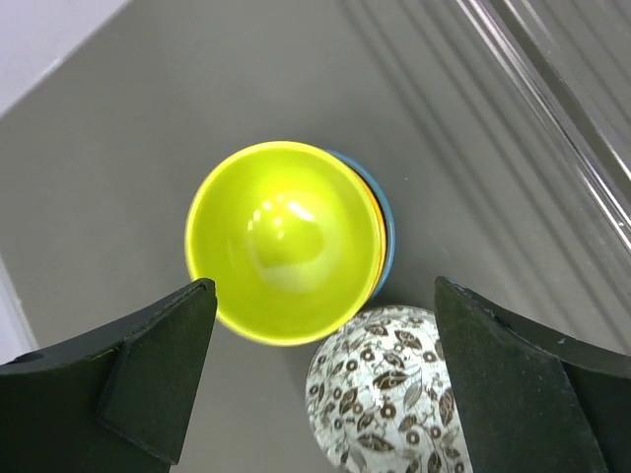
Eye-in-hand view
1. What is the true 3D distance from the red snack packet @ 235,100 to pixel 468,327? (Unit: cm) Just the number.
Red snack packet not visible.
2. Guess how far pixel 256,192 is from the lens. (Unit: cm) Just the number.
23.0
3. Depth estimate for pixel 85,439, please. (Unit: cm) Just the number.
7.1
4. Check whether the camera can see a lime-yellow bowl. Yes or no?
Yes.
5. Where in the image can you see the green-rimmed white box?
No green-rimmed white box visible.
